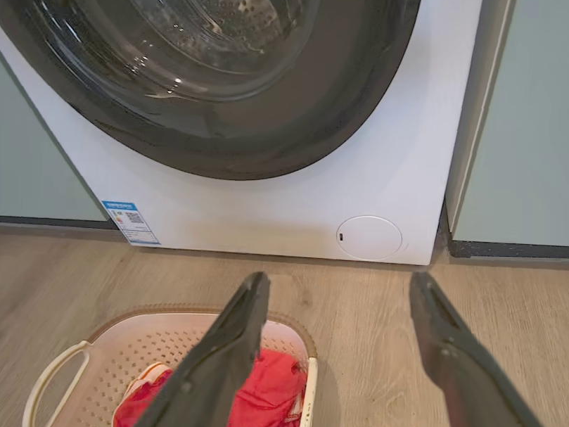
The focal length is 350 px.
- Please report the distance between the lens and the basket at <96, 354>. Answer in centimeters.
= 45
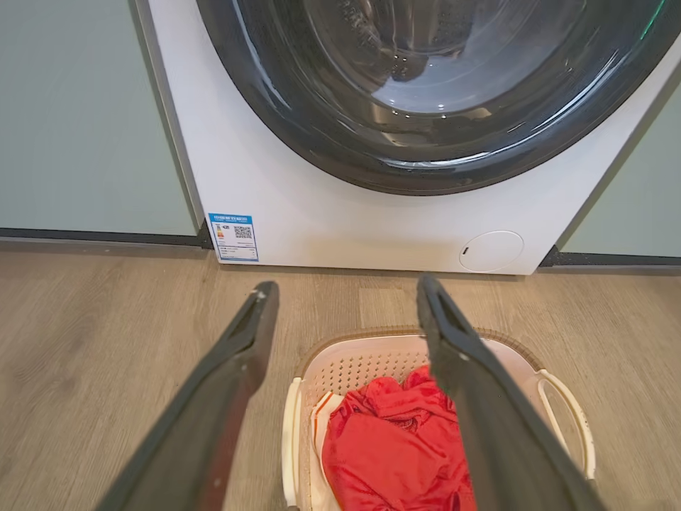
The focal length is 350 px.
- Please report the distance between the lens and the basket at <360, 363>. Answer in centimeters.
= 44
